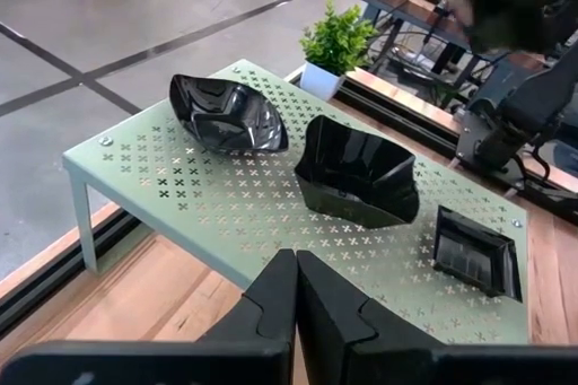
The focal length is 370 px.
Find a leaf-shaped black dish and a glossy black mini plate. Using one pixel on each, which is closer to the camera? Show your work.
Leaf-shaped black dish: at (227, 114), depth ≈ 28.9 cm
Glossy black mini plate: at (475, 257), depth ≈ 24.7 cm
Compare the depths: 24.7 < 28.9
Closer: glossy black mini plate
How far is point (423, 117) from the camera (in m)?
0.72
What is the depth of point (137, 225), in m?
0.41
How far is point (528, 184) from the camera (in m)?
0.65
